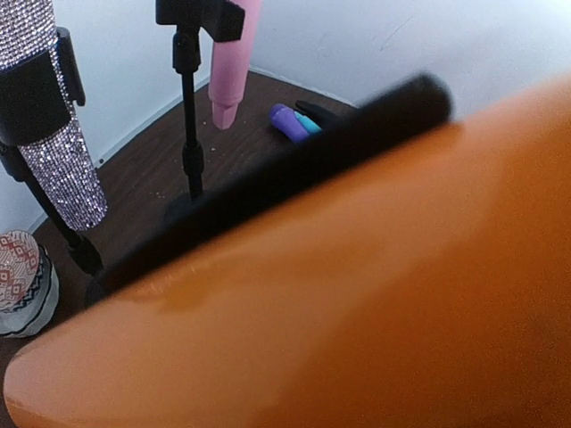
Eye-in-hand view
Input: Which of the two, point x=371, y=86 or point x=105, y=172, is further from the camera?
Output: point x=371, y=86
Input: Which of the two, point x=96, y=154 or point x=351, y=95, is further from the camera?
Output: point x=351, y=95
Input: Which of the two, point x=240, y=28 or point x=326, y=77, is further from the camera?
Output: point x=326, y=77
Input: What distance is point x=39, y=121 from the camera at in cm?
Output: 9.5
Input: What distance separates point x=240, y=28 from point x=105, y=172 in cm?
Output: 40.5
